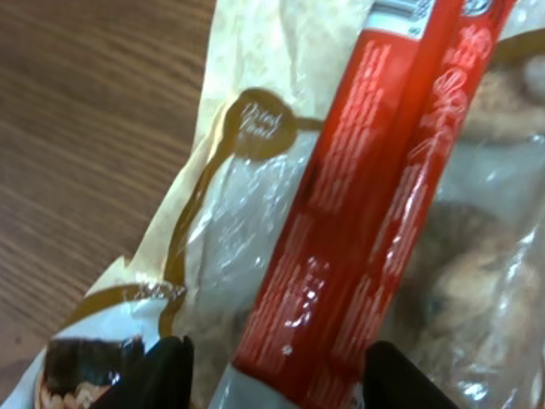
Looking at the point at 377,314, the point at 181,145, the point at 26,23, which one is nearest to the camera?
the point at 377,314

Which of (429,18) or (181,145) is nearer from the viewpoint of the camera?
(429,18)

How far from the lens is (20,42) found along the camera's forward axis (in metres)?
0.182

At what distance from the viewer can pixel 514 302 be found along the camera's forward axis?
0.323ft

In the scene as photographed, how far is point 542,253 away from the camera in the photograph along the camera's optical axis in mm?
103

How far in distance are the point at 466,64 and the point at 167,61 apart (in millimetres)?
101

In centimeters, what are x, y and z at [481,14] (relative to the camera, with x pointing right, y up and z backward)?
(4.7, 4.2, -10.5)

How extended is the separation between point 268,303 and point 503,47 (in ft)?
0.264

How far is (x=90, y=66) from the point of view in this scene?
0.173 meters

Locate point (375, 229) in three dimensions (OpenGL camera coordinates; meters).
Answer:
(0.022, -0.005, -0.102)

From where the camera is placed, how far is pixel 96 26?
0.174 m

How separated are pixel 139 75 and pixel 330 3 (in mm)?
75

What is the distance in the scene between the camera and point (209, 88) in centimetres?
14.6

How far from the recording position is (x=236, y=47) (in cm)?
13.9

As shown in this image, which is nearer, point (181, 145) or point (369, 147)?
point (369, 147)

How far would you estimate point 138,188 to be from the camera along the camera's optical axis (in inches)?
6.48

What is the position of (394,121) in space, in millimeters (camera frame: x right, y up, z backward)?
(27, 18, -104)

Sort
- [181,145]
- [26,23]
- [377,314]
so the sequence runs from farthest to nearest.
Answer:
1. [26,23]
2. [181,145]
3. [377,314]

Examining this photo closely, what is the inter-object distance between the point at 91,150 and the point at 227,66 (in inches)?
2.44

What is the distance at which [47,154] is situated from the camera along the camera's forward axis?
175 mm

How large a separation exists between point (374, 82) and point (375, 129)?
11 millimetres

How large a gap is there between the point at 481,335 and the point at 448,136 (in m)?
0.041

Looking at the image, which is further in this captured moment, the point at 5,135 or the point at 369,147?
the point at 5,135
